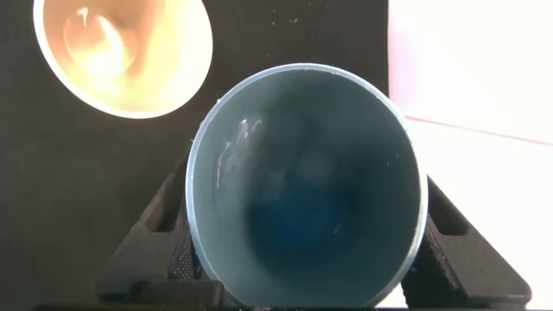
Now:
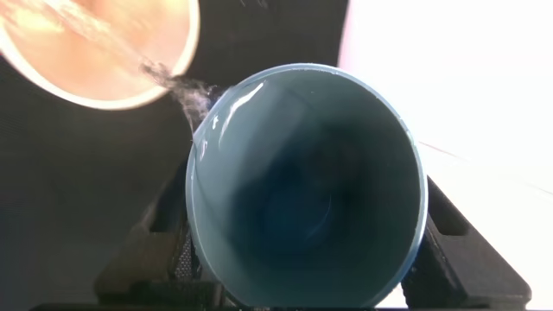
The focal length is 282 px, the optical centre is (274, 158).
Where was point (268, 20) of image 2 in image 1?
[301, 34]
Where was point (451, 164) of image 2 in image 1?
[552, 155]
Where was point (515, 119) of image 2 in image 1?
out of view
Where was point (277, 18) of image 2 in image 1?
[311, 31]
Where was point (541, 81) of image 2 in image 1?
out of view
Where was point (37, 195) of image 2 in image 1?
[114, 212]
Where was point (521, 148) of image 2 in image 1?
out of view
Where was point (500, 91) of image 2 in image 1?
out of view
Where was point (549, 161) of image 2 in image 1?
out of view
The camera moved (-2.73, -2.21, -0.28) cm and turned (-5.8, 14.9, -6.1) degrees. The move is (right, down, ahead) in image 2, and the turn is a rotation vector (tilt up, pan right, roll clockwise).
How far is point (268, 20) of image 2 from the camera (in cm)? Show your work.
Match in image 1: (301, 34)
Lens distortion: small
With the camera's turn undone = (301, 34) rotated by (5.8, -14.9, 6.1) degrees = (242, -2)
Parallax in x = 242 - 268 = -26 px
Pixels from centre = 242 - 274 = -32 px
Depth = (focal length × move right - pixels from centre × move ahead) / parallax = (282 × (-2.73) - (-32) × (-0.28)) / (-26) = (-769.86 - 8.96) / (-26) = -778.82 / (-26) = 30.0 cm
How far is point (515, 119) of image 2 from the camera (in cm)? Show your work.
Match in image 1: out of view, so can't triangulate
Depth ≈ 40.2 cm
